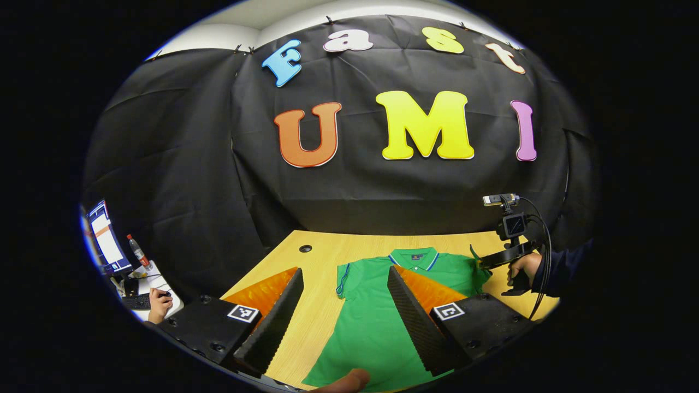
Query: For this image, determine the depth of point x=199, y=206. [cm]
Result: 55.6 cm.
Query: How far does the camera sit from point x=225, y=193 in cm?
Result: 66.9 cm or so.
Query: Which lies at a shorter distance from the camera: point x=359, y=216 or point x=436, y=277?
Result: point x=436, y=277
Query: What's the z-distance of point x=439, y=188 from the camera in cm?
Result: Estimated at 56.7 cm.
Query: the depth at point x=407, y=90 in cm?
Result: Its depth is about 48.6 cm.
